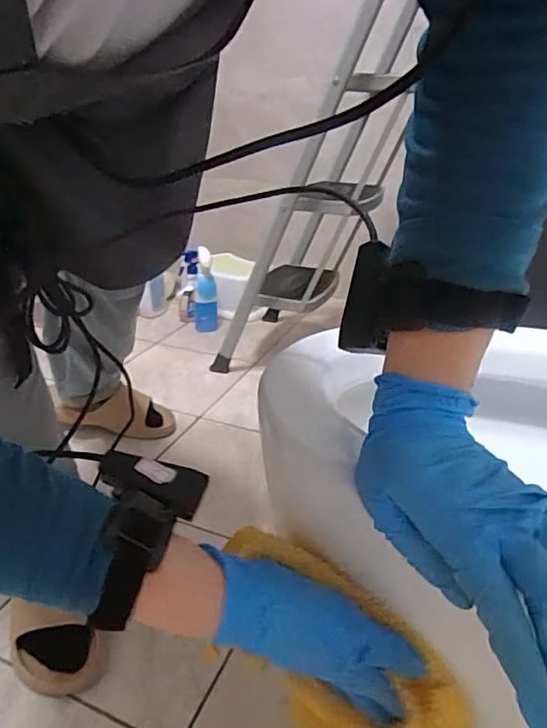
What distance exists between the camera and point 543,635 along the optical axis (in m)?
0.22

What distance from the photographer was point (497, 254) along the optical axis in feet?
0.93

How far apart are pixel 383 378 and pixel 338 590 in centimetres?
13.3

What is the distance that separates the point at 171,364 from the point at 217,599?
1077 millimetres

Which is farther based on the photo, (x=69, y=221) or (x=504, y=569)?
(x=69, y=221)

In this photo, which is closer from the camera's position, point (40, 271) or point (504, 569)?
point (504, 569)

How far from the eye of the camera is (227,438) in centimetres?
109.1

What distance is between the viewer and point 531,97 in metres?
0.26

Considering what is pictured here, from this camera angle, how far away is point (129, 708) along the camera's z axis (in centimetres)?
55.8

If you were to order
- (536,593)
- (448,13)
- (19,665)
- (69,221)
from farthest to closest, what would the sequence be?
(19,665) → (69,221) → (448,13) → (536,593)

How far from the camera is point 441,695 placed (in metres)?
0.31

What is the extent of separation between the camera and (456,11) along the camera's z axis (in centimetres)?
26.6

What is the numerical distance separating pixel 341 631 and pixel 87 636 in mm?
446

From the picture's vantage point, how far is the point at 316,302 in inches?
50.99

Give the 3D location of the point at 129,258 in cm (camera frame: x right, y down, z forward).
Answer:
(-15.0, -11.0, 55.9)

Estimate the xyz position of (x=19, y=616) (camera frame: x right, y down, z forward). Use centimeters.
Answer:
(-31.0, 30.8, 61.9)

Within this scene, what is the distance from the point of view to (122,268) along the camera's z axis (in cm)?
55.4

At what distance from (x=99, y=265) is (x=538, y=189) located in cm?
39.5

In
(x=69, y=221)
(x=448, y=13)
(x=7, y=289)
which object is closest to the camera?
(x=448, y=13)

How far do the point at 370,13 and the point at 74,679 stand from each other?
108.9 centimetres

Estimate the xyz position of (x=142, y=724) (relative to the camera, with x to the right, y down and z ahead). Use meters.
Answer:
(-0.140, 0.387, 0.546)

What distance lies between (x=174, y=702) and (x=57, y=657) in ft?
0.48

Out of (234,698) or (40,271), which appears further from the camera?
(234,698)
